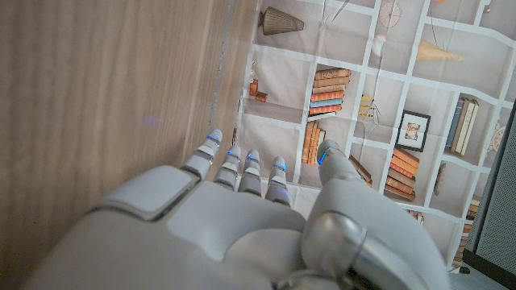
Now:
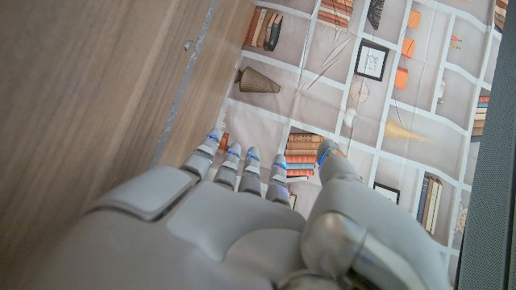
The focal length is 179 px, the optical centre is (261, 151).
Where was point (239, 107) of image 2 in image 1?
[264, 52]
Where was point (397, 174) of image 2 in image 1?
[429, 99]
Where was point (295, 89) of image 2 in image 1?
[319, 22]
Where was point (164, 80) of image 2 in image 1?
[218, 18]
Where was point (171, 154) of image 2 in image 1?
[222, 92]
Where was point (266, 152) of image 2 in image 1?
[294, 93]
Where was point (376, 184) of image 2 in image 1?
[405, 112]
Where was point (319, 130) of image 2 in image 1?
[346, 64]
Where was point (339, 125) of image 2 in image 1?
[367, 55]
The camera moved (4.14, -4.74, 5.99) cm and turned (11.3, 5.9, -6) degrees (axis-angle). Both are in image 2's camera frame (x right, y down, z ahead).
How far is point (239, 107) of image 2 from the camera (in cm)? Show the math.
Match in image 1: (264, 52)
Lens distortion: small, but non-square pixels can throw off triangulation
Depth by eye ≈ 52.5 cm
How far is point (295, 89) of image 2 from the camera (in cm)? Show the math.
Match in image 1: (319, 22)
Lens distortion: small, but non-square pixels can throw off triangulation
Depth by eye ≈ 54.5 cm
